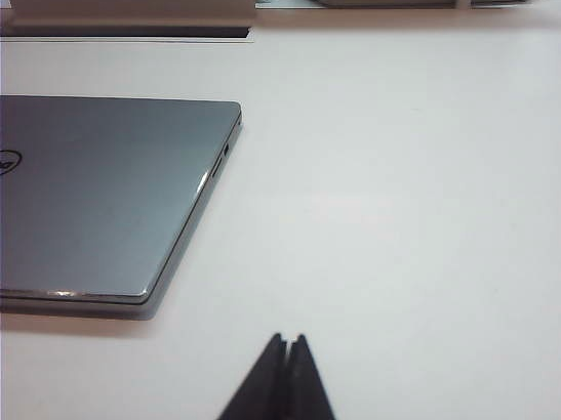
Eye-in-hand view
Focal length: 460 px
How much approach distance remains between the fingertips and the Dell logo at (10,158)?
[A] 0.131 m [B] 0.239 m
[B] 0.239 m
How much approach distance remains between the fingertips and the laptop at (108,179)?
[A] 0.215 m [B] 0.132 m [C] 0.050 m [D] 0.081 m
[A] 0.215 m
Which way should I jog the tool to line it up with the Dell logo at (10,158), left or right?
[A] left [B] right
[A] left
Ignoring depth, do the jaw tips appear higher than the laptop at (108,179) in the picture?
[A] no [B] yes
[A] no
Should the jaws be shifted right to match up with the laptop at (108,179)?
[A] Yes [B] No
[B] No
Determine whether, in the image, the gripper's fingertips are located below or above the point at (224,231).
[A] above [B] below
[B] below
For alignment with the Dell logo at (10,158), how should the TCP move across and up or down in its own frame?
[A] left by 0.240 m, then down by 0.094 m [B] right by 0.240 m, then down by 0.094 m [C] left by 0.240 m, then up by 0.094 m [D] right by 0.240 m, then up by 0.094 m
[A] left by 0.240 m, then down by 0.094 m
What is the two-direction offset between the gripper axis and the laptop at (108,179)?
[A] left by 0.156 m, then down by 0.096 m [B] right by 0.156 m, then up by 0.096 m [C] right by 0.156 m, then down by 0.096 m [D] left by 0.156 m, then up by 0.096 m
[A] left by 0.156 m, then down by 0.096 m
